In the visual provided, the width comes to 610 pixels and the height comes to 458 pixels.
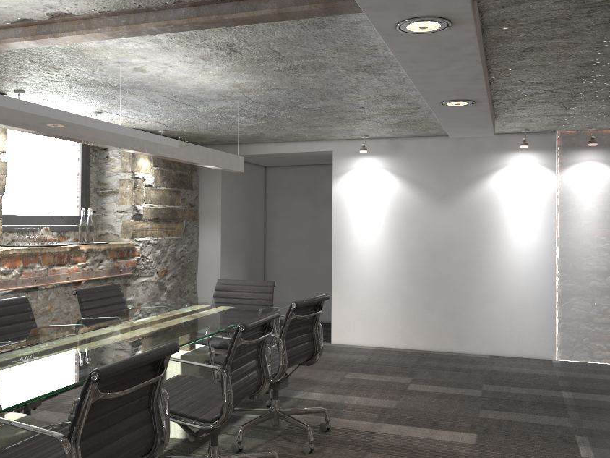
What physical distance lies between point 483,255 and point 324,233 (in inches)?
95.1

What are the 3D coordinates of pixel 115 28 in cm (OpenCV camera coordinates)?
(-80, -84, 264)

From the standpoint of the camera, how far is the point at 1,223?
4407 mm

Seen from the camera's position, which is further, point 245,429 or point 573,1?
point 245,429

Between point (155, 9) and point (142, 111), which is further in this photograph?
point (142, 111)

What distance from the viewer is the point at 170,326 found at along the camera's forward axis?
133 inches

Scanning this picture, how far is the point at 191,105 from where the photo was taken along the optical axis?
4.82m

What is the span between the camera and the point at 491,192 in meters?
6.30

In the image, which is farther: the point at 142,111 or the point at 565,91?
the point at 142,111

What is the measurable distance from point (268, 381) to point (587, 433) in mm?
1812

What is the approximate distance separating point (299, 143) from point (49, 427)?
4.85 metres

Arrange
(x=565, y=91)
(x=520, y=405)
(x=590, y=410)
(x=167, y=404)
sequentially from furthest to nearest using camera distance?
(x=520, y=405)
(x=565, y=91)
(x=590, y=410)
(x=167, y=404)

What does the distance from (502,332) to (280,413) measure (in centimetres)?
325

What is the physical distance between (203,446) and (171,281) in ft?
10.6

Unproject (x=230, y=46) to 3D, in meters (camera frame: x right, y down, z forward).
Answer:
(-0.38, -0.92, 3.21)

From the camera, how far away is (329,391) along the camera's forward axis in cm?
485

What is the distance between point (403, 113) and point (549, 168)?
1835 mm

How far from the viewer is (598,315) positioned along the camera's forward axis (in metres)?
3.19

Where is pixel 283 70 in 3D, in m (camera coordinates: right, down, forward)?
(-0.12, -0.92, 3.71)

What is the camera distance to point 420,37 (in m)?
2.58

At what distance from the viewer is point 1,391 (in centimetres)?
205

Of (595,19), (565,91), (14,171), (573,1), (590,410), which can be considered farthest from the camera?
(14,171)

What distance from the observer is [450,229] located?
21.1 ft
